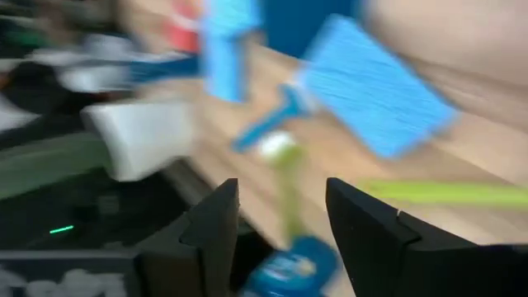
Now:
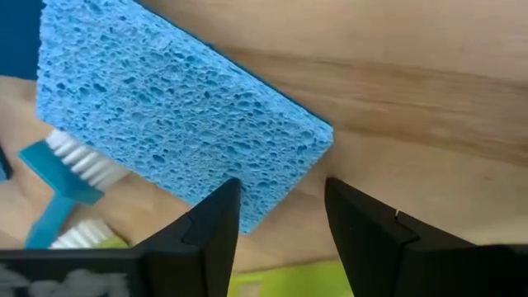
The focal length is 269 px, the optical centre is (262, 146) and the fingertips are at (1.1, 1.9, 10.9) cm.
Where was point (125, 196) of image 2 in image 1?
[315, 123]
